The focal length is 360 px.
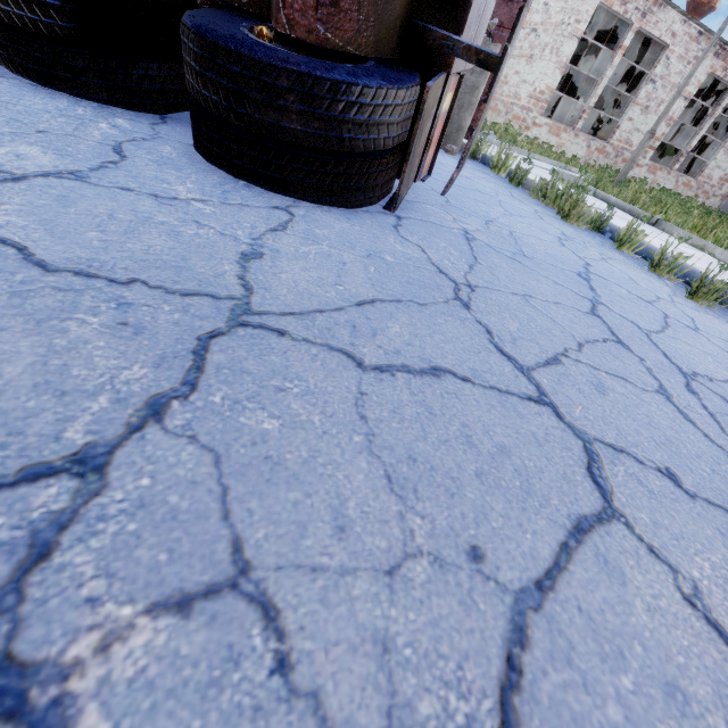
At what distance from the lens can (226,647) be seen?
50cm

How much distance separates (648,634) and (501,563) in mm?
300

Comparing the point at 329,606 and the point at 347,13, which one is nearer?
the point at 329,606

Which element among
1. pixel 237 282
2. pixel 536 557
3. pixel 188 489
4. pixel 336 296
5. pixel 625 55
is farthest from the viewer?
pixel 625 55

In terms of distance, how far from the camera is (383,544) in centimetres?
67

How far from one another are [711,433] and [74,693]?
1.88 m

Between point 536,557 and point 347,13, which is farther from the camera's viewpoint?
point 347,13

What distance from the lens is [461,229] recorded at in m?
2.51

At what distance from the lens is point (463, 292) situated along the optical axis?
1.68 metres

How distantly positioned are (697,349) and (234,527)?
101 inches

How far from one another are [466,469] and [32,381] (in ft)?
3.07

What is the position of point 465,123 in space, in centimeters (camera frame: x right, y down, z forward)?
(160, -378, 571)

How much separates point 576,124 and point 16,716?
18.7 m

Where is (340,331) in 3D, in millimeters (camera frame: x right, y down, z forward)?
(-74, -103, 1151)

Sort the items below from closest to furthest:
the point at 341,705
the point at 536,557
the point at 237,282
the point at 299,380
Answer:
1. the point at 341,705
2. the point at 536,557
3. the point at 299,380
4. the point at 237,282

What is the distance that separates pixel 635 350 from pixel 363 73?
1.89 meters

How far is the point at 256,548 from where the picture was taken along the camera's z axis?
23.8 inches

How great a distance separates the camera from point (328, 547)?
639 millimetres

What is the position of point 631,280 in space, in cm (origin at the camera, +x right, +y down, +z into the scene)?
(210, -65, 285)

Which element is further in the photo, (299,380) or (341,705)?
(299,380)

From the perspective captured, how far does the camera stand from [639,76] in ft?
67.6

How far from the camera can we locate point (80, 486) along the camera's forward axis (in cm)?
60

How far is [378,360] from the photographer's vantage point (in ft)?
3.59
